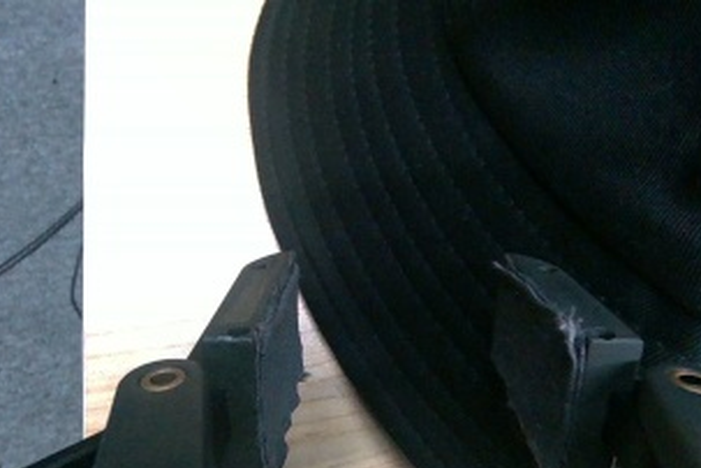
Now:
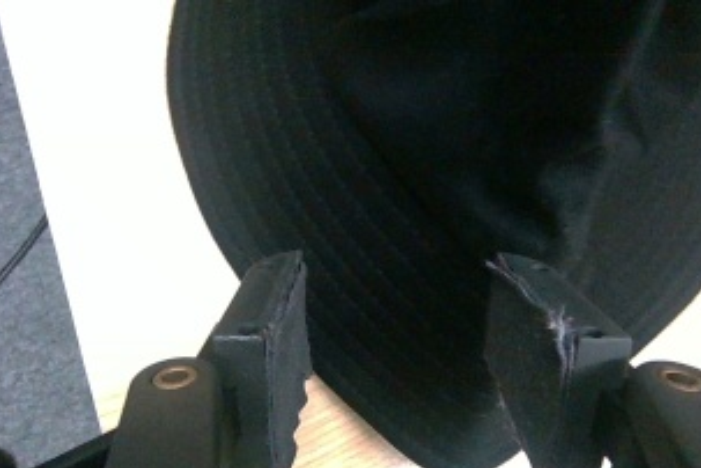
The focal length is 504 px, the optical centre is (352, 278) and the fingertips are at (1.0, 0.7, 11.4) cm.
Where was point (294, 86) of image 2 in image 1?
[405, 66]
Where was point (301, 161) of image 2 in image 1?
[400, 147]
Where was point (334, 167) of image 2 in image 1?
[442, 159]
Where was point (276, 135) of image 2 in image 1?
[373, 116]
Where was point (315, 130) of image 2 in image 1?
[425, 115]
